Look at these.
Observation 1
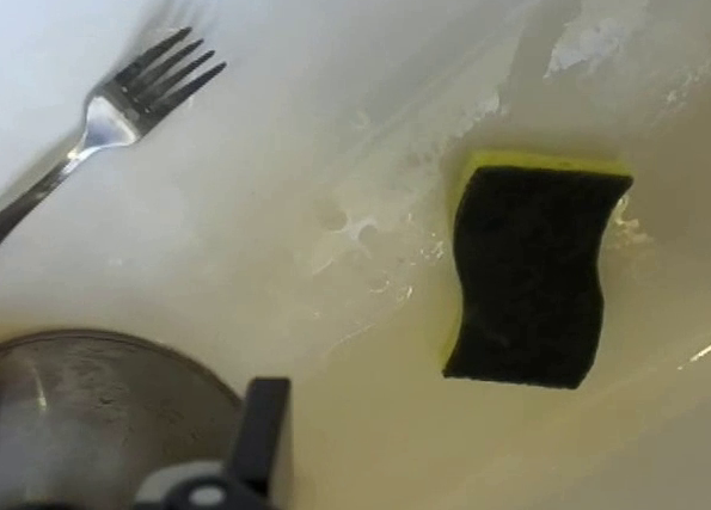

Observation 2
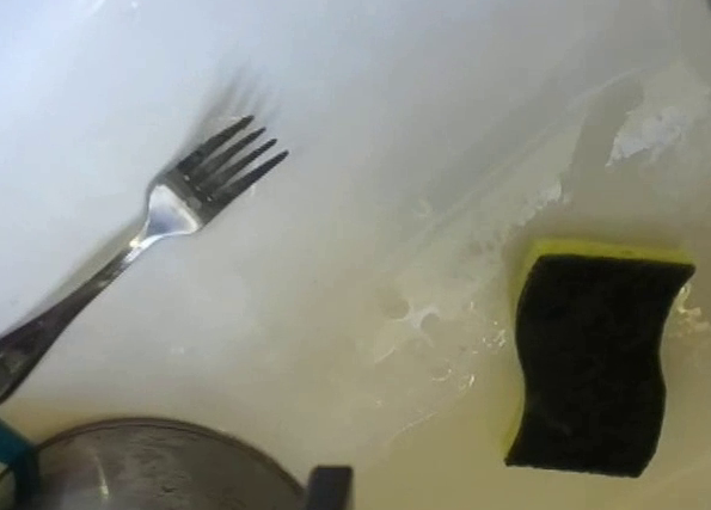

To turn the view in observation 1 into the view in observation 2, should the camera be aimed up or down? up
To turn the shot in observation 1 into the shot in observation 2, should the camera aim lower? no
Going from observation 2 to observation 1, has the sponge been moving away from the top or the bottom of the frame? the bottom
